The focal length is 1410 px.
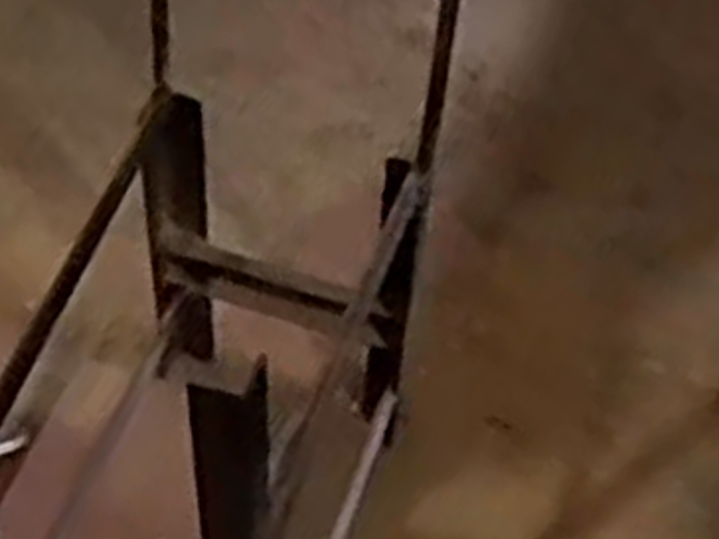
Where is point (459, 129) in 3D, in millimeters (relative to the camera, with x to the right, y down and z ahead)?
(132, -185, 1891)

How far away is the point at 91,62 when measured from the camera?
199.8 cm

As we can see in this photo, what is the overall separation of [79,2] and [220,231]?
1.474ft

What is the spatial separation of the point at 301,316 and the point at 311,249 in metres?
0.273

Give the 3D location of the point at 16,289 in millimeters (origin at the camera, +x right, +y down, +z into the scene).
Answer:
(-465, 27, 1909)

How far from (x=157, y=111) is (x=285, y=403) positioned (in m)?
0.411

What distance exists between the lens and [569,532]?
1.562 metres

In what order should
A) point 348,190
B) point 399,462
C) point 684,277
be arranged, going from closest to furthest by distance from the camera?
point 399,462
point 684,277
point 348,190

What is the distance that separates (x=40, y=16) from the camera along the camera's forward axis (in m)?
1.984

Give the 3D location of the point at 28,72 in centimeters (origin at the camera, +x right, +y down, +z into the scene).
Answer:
(-45.6, -27.1, 195.7)

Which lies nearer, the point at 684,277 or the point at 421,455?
the point at 421,455

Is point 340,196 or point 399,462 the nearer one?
point 399,462

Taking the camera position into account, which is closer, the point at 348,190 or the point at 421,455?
the point at 421,455

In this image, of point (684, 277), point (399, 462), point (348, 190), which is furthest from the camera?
point (348, 190)

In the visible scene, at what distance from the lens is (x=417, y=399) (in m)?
1.641

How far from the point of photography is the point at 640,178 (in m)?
1.889

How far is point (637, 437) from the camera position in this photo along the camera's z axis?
1656 mm

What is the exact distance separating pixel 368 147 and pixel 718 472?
2.239 feet

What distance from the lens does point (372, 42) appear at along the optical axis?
1999 mm

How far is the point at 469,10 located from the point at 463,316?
525mm

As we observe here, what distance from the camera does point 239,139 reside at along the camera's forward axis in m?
2.012

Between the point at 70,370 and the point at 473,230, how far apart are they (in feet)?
1.804

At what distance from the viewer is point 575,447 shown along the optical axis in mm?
1649
